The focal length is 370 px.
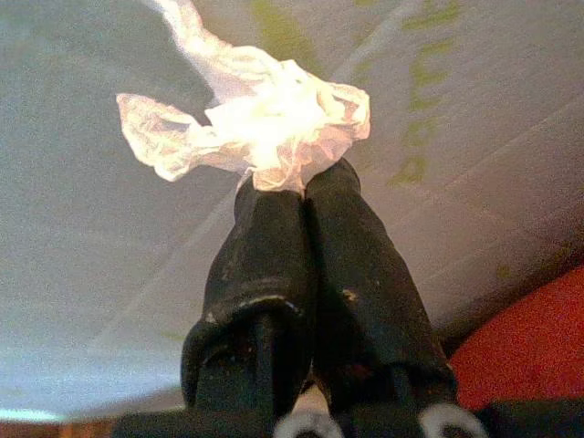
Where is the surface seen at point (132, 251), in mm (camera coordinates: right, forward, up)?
(-86, 198, -20)

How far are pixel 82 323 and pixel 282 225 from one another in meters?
0.26

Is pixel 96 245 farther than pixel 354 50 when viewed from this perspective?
Yes

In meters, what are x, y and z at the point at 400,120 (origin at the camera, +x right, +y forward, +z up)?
(0.048, 0.162, 0.041)

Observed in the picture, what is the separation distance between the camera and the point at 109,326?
0.27 meters

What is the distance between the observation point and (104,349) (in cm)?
30.3

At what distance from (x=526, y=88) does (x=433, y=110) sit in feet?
0.13

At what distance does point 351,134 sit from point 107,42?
0.07 m

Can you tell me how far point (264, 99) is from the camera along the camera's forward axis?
0.282 feet

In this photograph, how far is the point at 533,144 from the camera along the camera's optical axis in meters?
0.19

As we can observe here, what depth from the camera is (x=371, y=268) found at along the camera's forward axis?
0.194ft

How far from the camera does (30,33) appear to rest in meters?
0.10

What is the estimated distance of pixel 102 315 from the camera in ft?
0.83

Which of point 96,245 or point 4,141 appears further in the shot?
point 96,245

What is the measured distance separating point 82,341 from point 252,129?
10.96 inches

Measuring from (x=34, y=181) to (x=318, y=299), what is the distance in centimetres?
14.0

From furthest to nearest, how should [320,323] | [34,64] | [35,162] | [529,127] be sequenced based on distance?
1. [529,127]
2. [35,162]
3. [34,64]
4. [320,323]

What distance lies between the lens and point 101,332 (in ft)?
0.91

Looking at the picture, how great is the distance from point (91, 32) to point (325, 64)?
0.223ft

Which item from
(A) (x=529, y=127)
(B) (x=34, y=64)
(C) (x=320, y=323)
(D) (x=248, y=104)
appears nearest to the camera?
(C) (x=320, y=323)

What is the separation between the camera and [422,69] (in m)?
0.14

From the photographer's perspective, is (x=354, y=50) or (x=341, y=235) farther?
(x=354, y=50)

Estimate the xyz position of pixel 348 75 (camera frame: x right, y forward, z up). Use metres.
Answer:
(0.020, 0.128, 0.048)
